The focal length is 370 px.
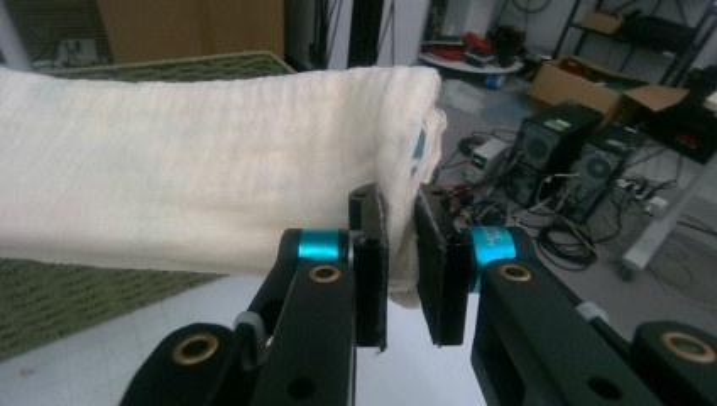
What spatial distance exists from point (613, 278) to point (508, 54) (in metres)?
2.012

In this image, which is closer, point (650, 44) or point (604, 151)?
point (604, 151)

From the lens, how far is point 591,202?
1456mm

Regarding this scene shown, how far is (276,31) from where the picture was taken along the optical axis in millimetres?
1745

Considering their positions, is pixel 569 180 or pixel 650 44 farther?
pixel 650 44

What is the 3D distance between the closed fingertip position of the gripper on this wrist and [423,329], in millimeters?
254

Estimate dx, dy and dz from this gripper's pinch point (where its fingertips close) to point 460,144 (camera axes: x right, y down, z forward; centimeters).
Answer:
(54.2, -31.6, 185.9)

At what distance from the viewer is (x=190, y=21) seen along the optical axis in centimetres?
157.1

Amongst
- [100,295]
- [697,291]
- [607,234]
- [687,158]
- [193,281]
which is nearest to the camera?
[100,295]

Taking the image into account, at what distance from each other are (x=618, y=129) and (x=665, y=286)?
63.7 centimetres

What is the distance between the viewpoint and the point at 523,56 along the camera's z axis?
286.5 centimetres

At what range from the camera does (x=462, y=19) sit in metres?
2.791

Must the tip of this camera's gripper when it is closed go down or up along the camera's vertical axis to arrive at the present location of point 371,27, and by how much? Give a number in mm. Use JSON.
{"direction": "up", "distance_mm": 617}

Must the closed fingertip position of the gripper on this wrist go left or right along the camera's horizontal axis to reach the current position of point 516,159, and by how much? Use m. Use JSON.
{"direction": "right", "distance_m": 0.653}

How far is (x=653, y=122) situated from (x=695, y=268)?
1230 mm

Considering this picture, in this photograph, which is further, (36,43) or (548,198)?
(36,43)

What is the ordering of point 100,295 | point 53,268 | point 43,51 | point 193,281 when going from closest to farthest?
point 53,268 < point 100,295 < point 193,281 < point 43,51

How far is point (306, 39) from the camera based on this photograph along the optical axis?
2.172 metres

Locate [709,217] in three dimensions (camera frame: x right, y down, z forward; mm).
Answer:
(1634, 70, 1700)

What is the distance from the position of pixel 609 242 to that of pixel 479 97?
1.350 m

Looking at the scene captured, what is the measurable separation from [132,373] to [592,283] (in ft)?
4.750

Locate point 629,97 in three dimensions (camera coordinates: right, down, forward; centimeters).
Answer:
(148.7, -57.5, 199.4)

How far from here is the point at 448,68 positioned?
2816 millimetres

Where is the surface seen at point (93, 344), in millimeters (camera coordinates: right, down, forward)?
(-211, 114, 292)

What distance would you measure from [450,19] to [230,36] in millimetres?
1883

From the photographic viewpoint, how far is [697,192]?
1.346 meters

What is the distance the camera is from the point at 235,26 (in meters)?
1.658
